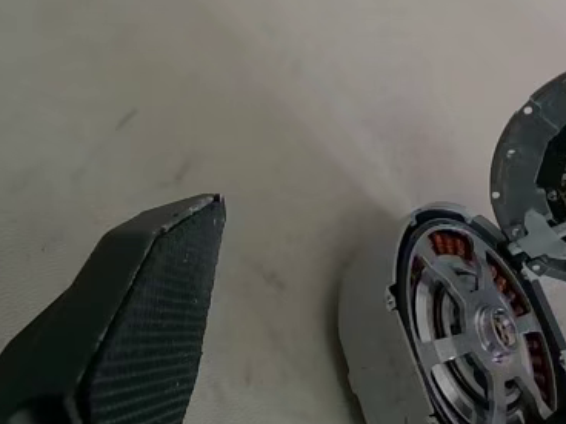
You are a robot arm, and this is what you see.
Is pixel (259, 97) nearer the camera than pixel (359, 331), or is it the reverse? Pixel (359, 331).
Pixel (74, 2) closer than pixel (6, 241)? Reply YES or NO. NO.
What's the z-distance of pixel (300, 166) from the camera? Approximately 21.2 cm.
